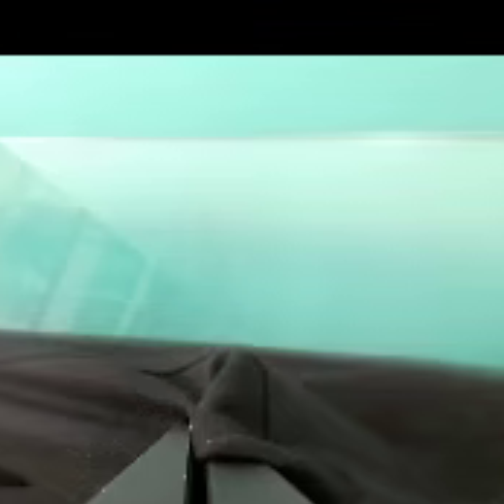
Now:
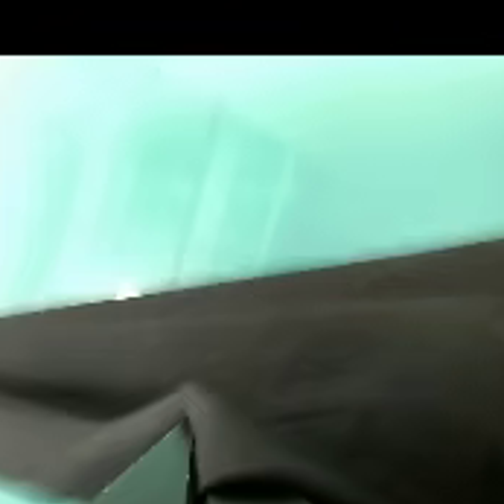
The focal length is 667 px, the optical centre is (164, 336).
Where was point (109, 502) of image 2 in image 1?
on the gripper
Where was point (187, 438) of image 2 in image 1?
on the gripper
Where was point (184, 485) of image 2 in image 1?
on the gripper
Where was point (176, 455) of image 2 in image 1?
on the gripper
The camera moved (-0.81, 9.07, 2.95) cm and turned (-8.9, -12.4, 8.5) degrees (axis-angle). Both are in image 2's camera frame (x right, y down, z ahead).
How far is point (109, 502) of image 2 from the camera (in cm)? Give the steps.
Same point in image 1: it moves with the camera, so can't triangulate
Depth by eye ~ 11.7 cm
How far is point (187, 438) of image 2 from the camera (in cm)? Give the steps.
Same point in image 1: it moves with the camera, so can't triangulate
Depth by eye ~ 15.0 cm
